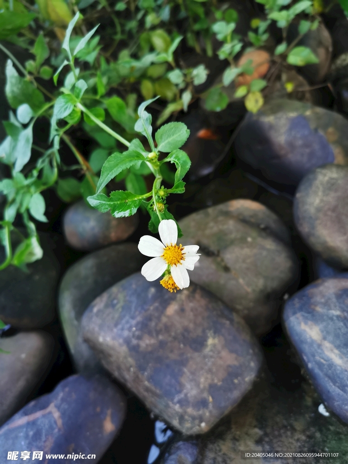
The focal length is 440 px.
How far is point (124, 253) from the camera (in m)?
0.375
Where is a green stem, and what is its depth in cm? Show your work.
Position in the image: (103, 126)
Edges: (76, 104), (129, 146)
Apparent size = sqrt((129 - 76)^2 + (146 - 104)^2) = 68 px
Real size: about 3.7 cm
Distance from the camera = focal length * real size / apparent size = 440 * 3.7 / 68 = 23.9 cm
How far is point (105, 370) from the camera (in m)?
0.329
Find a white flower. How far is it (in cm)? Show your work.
Position in the image: (168, 257)
Edges: (158, 226), (179, 287)
Apparent size = sqrt((179 - 158)^2 + (287 - 226)^2) = 65 px
Real size: about 3.2 cm
Distance from the camera = focal length * real size / apparent size = 440 * 3.2 / 65 = 21.7 cm
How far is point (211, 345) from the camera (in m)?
0.291
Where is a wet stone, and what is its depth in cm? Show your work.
Position in the image: (173, 350)
Edges: (94, 301), (244, 393)
Apparent size = sqrt((244 - 94)^2 + (393 - 301)^2) = 176 px
Real size: about 11.8 cm
Distance from the camera = focal length * real size / apparent size = 440 * 11.8 / 176 = 29.5 cm
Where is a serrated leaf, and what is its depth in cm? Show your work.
Position in the image: (117, 203)
Edges: (88, 201), (140, 204)
Apparent size = sqrt((140 - 88)^2 + (204 - 201)^2) = 52 px
Real size: about 2.5 cm
Distance from the camera = focal length * real size / apparent size = 440 * 2.5 / 52 = 21.2 cm
